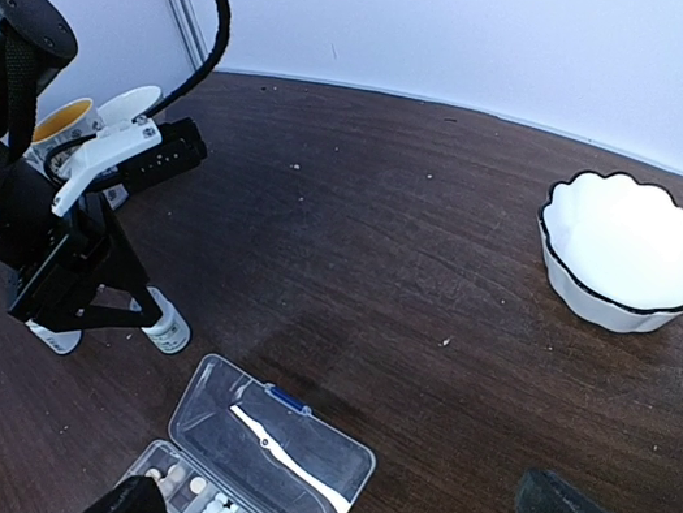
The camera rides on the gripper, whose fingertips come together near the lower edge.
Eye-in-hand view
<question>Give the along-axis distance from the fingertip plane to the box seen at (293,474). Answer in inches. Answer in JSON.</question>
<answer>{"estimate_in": 4.1}</answer>
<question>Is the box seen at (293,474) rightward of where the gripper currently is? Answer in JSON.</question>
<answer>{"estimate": false}</answer>
